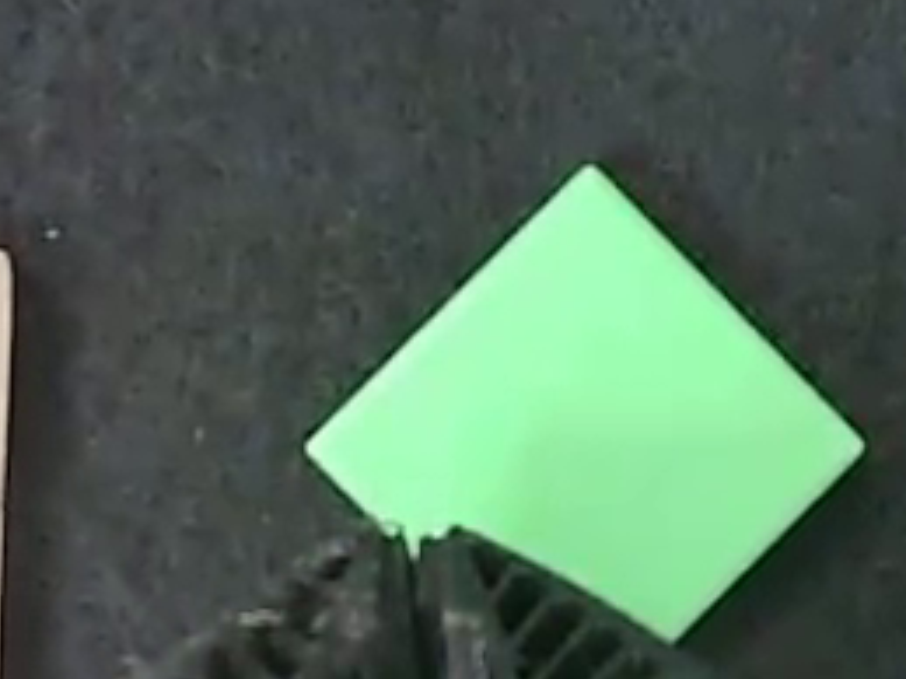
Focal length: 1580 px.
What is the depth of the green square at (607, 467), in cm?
13.8
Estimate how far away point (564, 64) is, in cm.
14.6
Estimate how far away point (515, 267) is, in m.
0.137
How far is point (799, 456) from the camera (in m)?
0.139
